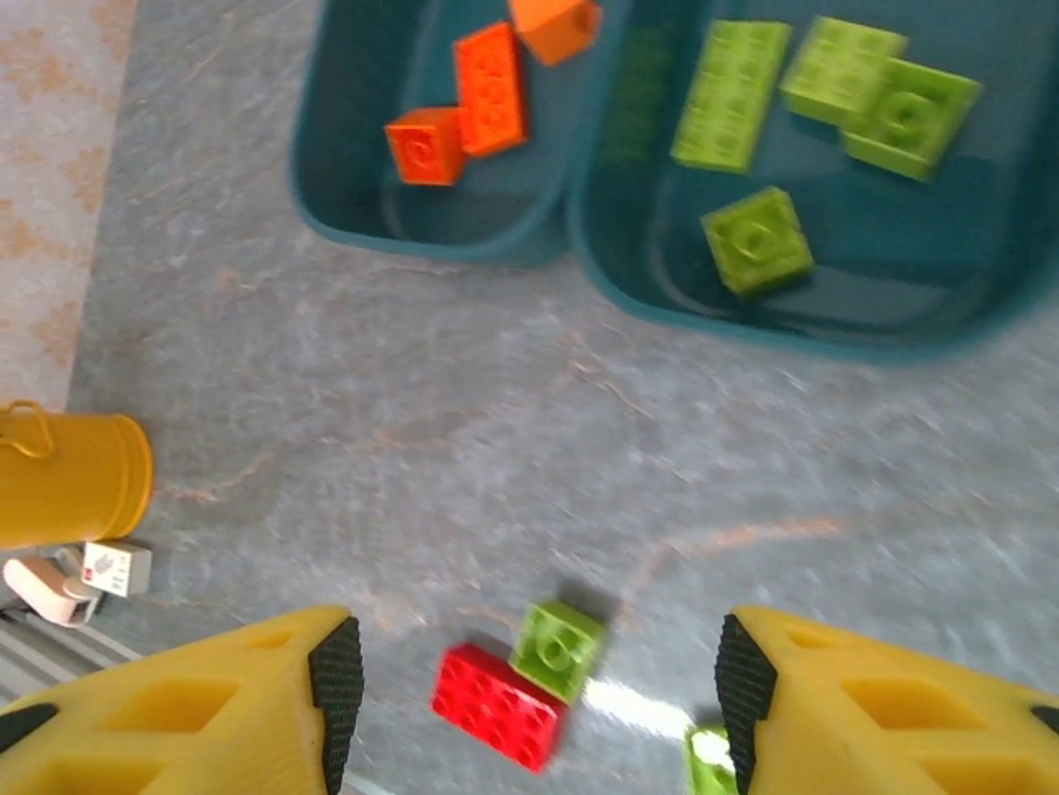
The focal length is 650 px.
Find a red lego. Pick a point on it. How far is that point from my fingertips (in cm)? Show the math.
Where the fingertips would meet: at (538, 635), depth ≈ 9.3 cm
Red lego: at (480, 694), depth ≈ 30.1 cm
Ahead = object depth - fingertip depth = 30.1 - 9.3 = 20.8 cm
Right of the fingertips ≈ -2.6 cm
Down from the fingertips ≈ 10.6 cm
Total distance = sqrt(ahead^2 + right^2 + down^2) = sqrt(20.8^2 + (-2.6)^2 + 10.6^2) = 23.5 cm
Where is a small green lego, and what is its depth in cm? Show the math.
Pixel: (758, 247)
Edge pixels: (741, 200), (773, 287)
Apparent size = sqrt((773 - 741)^2 + (287 - 200)^2) = 93 px
Actual size ≈ 3.7 cm
Depth = focal length * actual size / apparent size = 650 * 3.7 / 93 = 25.9 cm
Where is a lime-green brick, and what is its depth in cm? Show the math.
Pixel: (902, 131)
Edge pixels: (874, 95), (950, 140)
Apparent size = sqrt((950 - 874)^2 + (140 - 95)^2) = 88 px
Actual size ≈ 3.2 cm
Depth = focal length * actual size / apparent size = 650 * 3.2 / 88 = 23.6 cm
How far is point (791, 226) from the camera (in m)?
0.252
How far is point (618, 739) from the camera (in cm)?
29.1
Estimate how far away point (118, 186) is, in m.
0.514
